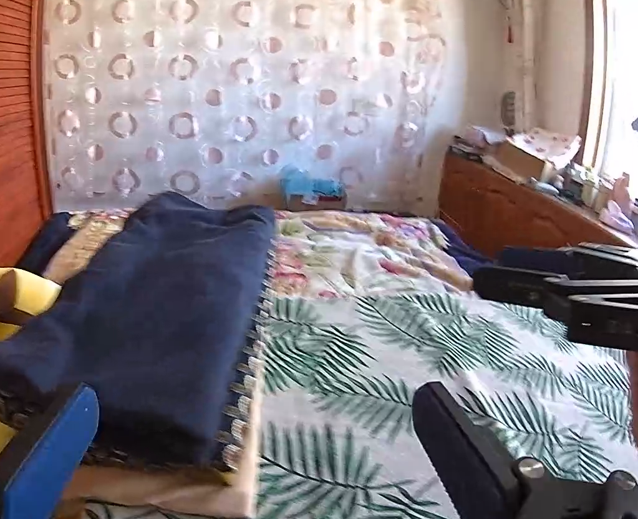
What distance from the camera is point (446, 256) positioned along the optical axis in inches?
52.19

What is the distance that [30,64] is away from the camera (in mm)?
736

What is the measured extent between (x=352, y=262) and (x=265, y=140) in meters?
1.09

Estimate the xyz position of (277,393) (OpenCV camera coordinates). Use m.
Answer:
(-0.031, 0.107, 0.295)

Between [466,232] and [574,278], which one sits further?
[466,232]

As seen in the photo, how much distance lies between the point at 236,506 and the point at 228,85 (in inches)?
76.34

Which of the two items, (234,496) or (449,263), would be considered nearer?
(234,496)

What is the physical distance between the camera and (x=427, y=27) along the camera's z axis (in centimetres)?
189.2

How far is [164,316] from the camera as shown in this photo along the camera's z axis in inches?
9.22

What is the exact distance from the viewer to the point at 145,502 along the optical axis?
176 mm

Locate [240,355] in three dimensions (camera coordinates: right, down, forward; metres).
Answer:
(-0.049, 0.060, 0.235)

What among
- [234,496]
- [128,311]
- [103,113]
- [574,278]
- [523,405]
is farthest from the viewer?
[103,113]

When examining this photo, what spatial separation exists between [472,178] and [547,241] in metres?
0.64

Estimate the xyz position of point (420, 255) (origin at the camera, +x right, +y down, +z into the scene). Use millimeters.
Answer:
(346, -15, 1285)

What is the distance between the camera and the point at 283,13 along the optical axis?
1.69 metres

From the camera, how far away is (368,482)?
0.23 m

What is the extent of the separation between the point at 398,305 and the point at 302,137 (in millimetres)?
1732

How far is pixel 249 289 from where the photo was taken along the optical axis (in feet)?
0.94

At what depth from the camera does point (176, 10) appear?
1.53m

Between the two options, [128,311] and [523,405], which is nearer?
[128,311]

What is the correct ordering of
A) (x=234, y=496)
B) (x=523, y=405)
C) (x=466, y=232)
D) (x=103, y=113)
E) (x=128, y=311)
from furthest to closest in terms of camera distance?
(x=466, y=232), (x=103, y=113), (x=523, y=405), (x=128, y=311), (x=234, y=496)

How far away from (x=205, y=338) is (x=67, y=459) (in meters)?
0.15

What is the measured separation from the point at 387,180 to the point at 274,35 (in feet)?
3.38
